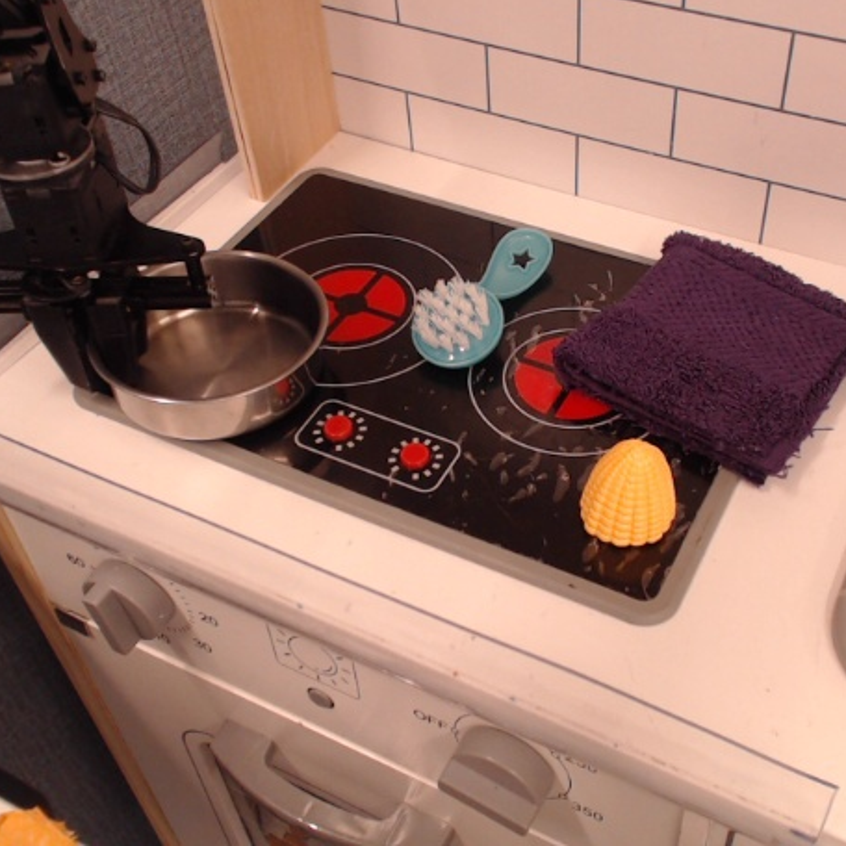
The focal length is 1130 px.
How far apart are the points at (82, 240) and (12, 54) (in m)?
0.070
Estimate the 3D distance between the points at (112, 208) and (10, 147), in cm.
5.5
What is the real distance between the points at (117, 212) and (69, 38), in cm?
8.0
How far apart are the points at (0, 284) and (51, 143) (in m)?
0.084
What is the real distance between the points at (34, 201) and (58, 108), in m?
0.039
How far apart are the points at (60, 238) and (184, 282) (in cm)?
5.0
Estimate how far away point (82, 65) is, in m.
0.410
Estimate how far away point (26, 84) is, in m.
0.389
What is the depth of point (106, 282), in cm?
46.1
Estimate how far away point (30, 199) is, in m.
0.420
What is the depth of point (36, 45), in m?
0.404
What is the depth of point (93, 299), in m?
0.460
